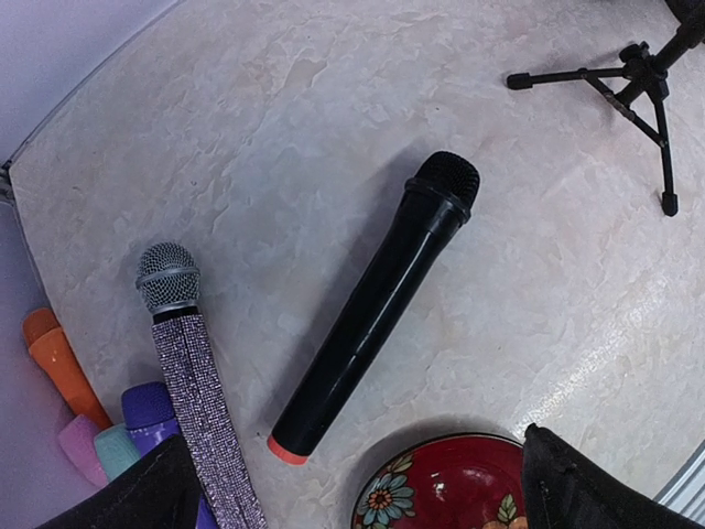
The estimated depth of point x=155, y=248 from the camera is 258mm.
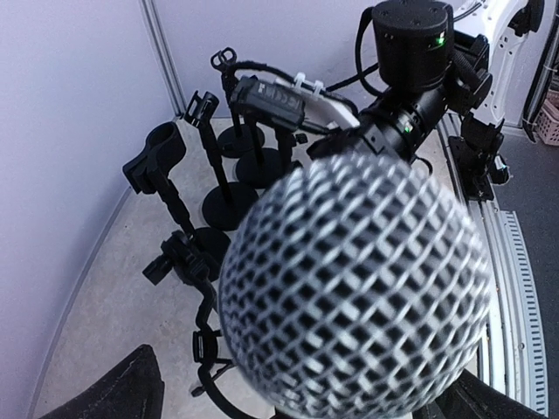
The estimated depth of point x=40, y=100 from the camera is 401mm.
